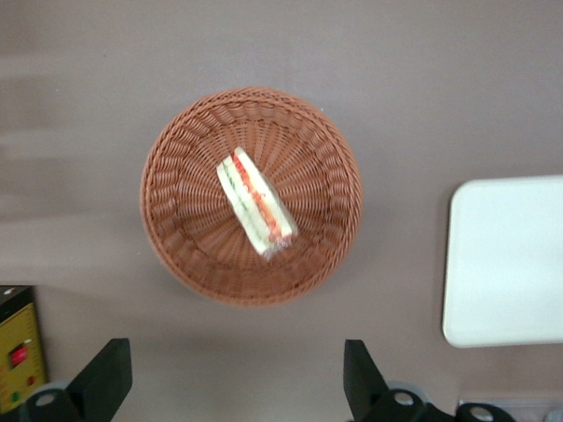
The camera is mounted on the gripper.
What two moves in the plane perpendicular to the gripper's axis would put the TCP in line with the sandwich, in centimeters? No need to be exact. Tell me briefly. Translate 0 centimetres to the right and 4 centimetres up.
How far left or right should I steer the arm to line up with the basket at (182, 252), in centimeters? No need to be exact. Tell me briefly. 11 centimetres to the left, more or less.
How far ahead, along the approach direction, is the basket from the gripper fingers, in centimeters? No need to be exact. Tell me briefly. Approx. 36 centimetres.
How much farther forward along the approach axis is the sandwich than the fingertips, in centimeters? No need to be exact. Tell me briefly. The sandwich is 29 centimetres ahead.
